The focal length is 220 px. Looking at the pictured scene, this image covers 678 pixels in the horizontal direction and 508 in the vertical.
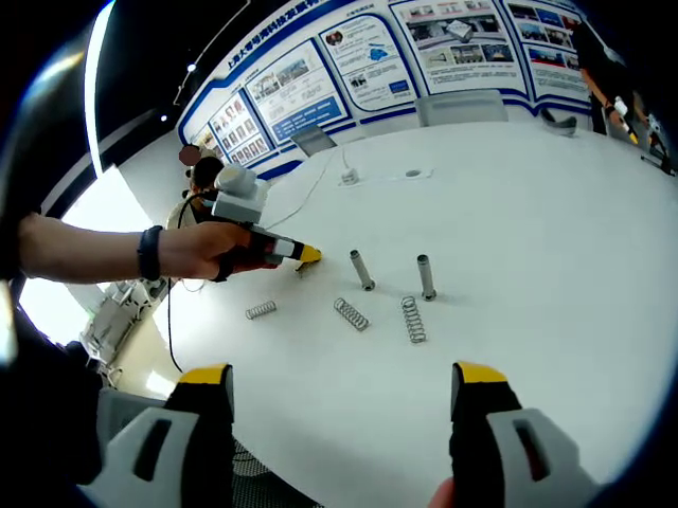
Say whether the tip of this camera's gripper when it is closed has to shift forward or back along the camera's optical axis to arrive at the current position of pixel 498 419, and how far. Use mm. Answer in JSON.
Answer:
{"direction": "back", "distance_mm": 76}

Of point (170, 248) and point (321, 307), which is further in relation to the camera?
point (321, 307)

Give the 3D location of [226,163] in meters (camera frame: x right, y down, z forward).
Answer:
(-2.059, -1.734, 3.243)

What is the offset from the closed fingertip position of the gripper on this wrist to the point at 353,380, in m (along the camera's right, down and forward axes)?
(0.005, 0.054, 0.070)

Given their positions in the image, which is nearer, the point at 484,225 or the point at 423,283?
the point at 423,283

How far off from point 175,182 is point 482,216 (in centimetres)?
491.4

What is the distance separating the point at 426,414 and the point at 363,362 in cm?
8.3

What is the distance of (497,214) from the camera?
27.8 cm

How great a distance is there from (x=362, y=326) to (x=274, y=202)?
626 mm

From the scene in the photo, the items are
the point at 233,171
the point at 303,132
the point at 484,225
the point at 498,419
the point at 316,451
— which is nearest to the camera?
the point at 498,419

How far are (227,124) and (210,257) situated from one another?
3553 mm

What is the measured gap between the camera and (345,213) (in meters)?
0.46

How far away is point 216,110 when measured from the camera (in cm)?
243.0

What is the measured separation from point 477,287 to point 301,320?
0.22 metres

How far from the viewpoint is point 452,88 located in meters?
1.31

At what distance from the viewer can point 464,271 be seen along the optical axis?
0.24 meters

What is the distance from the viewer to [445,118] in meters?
0.78

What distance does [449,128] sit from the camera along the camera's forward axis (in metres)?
0.72

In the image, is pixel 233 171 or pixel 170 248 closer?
pixel 170 248

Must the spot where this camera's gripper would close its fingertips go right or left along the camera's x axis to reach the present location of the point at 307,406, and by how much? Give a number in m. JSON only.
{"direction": "left", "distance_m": 0.040}

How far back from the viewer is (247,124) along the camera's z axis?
8.128 ft

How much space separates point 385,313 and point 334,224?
0.24 metres

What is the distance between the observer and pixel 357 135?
6.932 feet

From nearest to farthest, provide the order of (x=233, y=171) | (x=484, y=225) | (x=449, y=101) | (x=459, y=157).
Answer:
(x=233, y=171)
(x=484, y=225)
(x=459, y=157)
(x=449, y=101)

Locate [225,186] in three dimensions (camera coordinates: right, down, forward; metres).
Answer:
(-0.144, -0.092, 0.233)

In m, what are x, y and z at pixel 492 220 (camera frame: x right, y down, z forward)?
(0.221, -0.062, 0.274)

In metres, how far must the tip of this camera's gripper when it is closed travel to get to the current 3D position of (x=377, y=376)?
0.08
